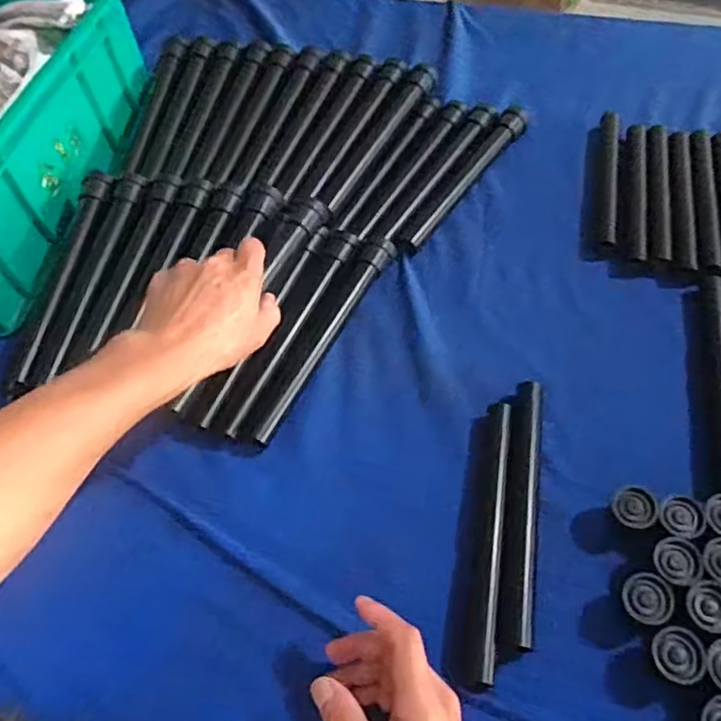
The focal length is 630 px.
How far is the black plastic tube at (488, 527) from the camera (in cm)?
50.3
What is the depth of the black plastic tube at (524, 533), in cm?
51.9
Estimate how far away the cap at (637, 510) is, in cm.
51.2
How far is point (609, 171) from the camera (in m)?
0.725
